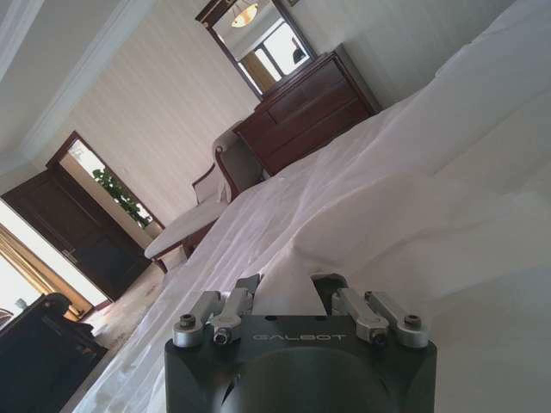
the spot at pixel (179, 160) vs the spot at pixel (262, 51) depth delta (m)	0.91
the spot at pixel (207, 115) z distance from camera (m)	3.62
closer one (the spot at pixel (121, 134), the spot at pixel (104, 384))	spot at pixel (104, 384)
distance from camera to the spot at pixel (170, 117) (m)	3.76
estimated 3D distance, the spot at pixel (104, 384) to the spot at pixel (262, 51) (m)	2.96
the spot at pixel (179, 160) ↔ the spot at pixel (207, 115) distance (m)	0.71
